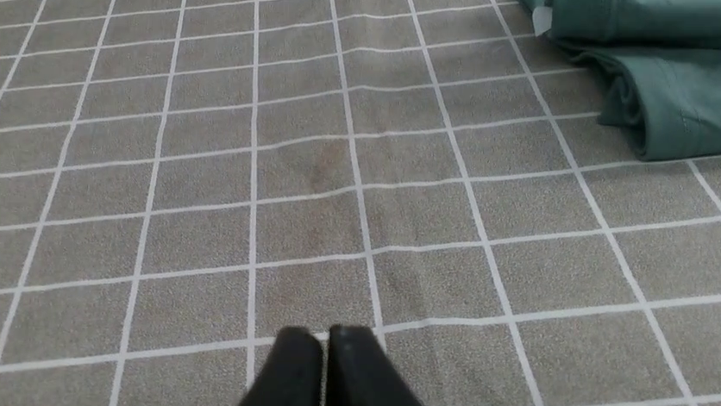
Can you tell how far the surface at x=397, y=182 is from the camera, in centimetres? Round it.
The surface at x=397, y=182 sits about 35 cm away.

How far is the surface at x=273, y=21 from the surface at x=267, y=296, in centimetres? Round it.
roughly 23 cm

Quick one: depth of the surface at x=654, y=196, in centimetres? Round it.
Around 33 cm.

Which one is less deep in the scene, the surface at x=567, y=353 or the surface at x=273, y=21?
Going with the surface at x=567, y=353.

